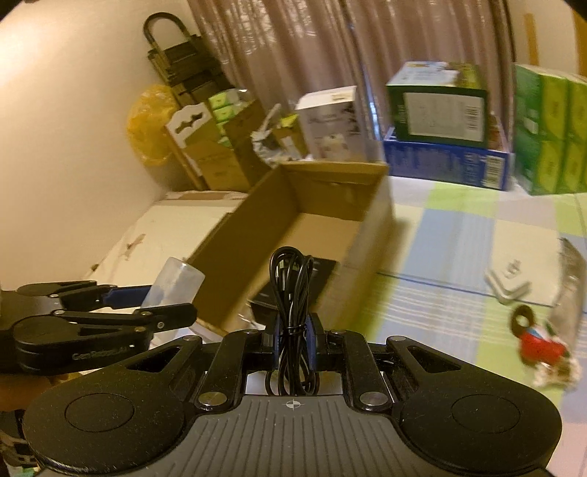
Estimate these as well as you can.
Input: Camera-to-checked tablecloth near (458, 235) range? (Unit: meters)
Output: 0.409 meters.
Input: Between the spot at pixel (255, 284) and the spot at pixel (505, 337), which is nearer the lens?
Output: The spot at pixel (505, 337).
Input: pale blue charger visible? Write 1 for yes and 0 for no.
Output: 0
